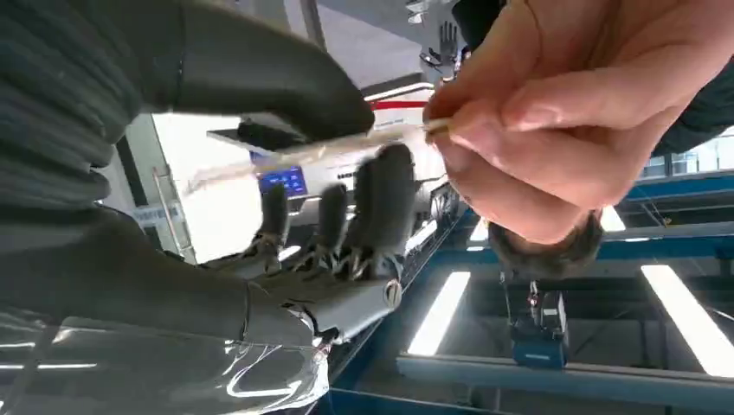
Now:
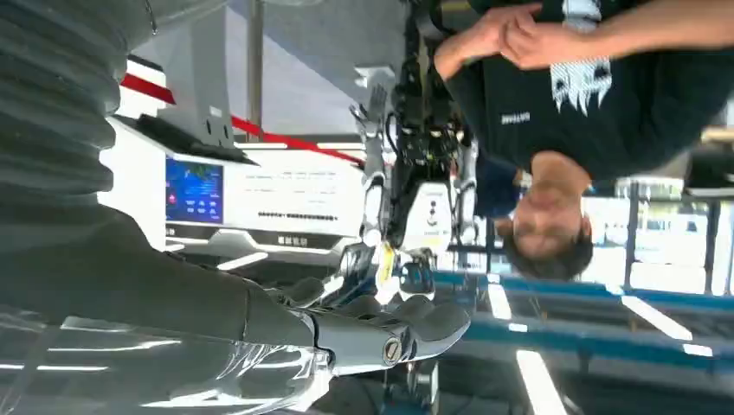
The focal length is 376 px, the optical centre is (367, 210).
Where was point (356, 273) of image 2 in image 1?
[447, 215]
